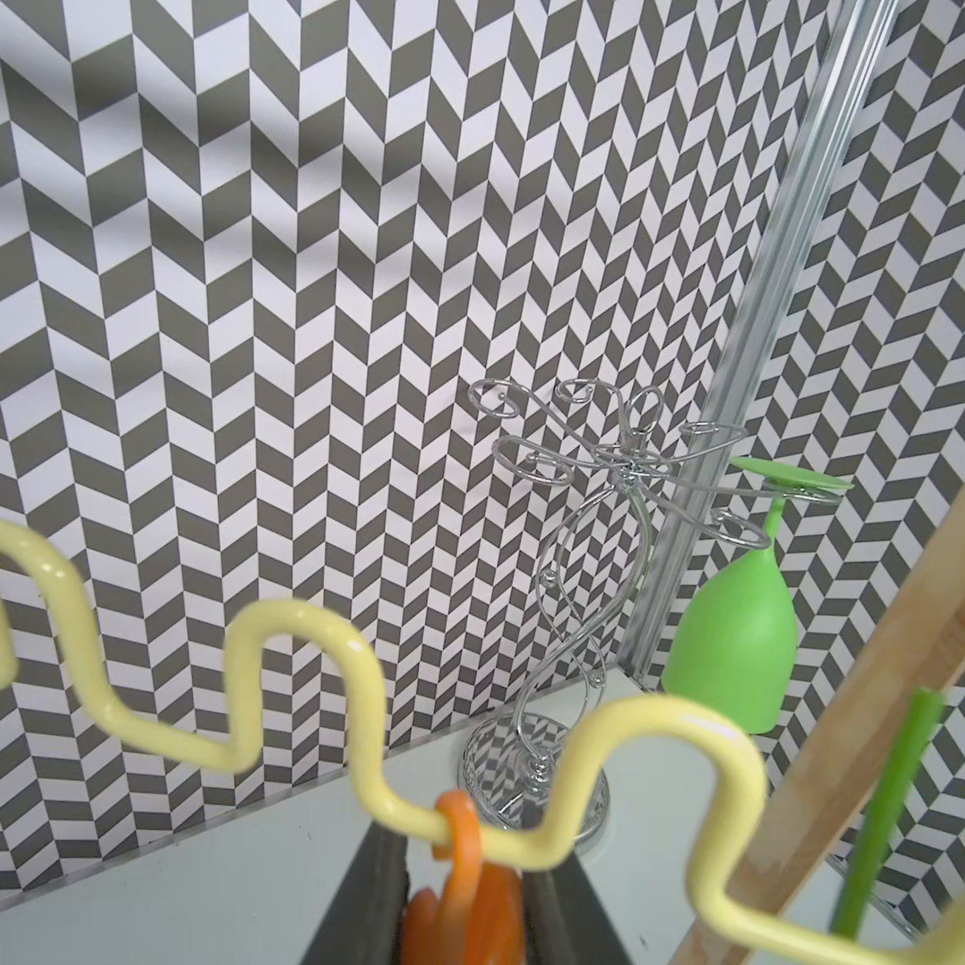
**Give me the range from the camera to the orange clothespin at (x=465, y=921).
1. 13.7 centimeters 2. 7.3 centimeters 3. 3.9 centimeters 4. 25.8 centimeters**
2.

